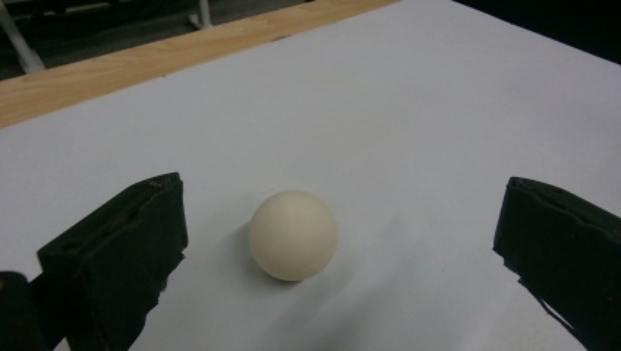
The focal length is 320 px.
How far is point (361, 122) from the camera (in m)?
0.24
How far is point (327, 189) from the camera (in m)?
0.19
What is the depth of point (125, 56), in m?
0.30
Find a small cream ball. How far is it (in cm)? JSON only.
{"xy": [293, 236], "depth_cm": 12.7}
